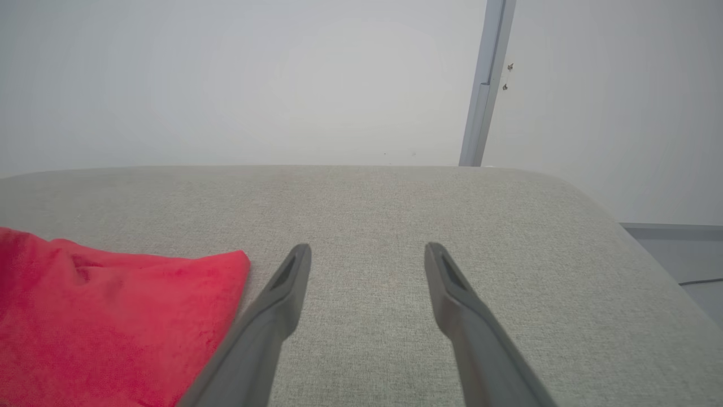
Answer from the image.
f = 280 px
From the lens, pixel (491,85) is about 620 millimetres away.
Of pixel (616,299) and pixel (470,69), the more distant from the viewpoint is pixel (470,69).
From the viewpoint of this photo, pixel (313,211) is 330 millimetres away.
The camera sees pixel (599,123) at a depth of 677 millimetres.
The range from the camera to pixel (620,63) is 607 millimetres.
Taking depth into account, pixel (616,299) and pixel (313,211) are 296 millimetres apart.
